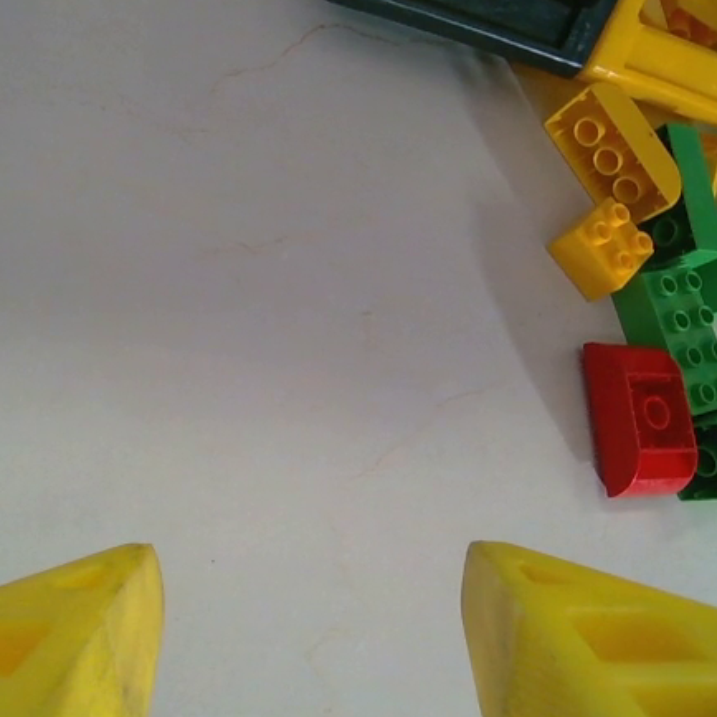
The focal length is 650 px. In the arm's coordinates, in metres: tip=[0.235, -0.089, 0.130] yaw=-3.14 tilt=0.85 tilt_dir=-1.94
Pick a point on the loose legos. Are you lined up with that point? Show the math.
Loose legos: at (681, 319)
Spot straight below the gripper: (167, 564)
Offset right in the image ≈ 0.208 m
Offset up in the image ≈ 0.096 m
Image right, in the arm's axes = (cos(yaw), sin(yaw)) = (cos(-3.14), sin(-3.14)) = (-1.000, -0.002)
Image up, in the arm's axes = (-sin(yaw), cos(yaw)) = (0.002, -1.000)
Move = offset right * image right + offset up * image up = 0.208 * (-1.000, -0.002) + 0.096 * (0.002, -1.000) = (-0.208, -0.096) m
Target = tip + move = (0.235, -0.089) + (-0.208, -0.096) = (0.027, -0.185) m
Length of the move = sqrt((-0.208)^2 + (-0.096)^2) = 0.229 m
Lined up (within 0.02 m)? 0.229 >= 0.02, so no
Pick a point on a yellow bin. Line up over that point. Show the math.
Yellow bin: at (698, 85)
Spot straight below the gripper: (167, 564)
Offset right in the image ≈ 0.224 m
Offset up in the image ≈ 0.207 m
Image right, in the arm's axes = (cos(yaw), sin(yaw)) = (cos(-3.14), sin(-3.14)) = (-1.000, -0.002)
Image up, in the arm's axes = (-sin(yaw), cos(yaw)) = (0.002, -1.000)
Move = offset right * image right + offset up * image up = 0.224 * (-1.000, -0.002) + 0.207 * (0.002, -1.000) = (-0.224, -0.207) m
Target = tip + move = (0.235, -0.089) + (-0.224, -0.207) = (0.011, -0.296) m
Length of the move = sqrt((-0.224)^2 + (-0.207)^2) = 0.305 m
Lined up before the move (within 0.02 m)? 0.305 >= 0.02, so no
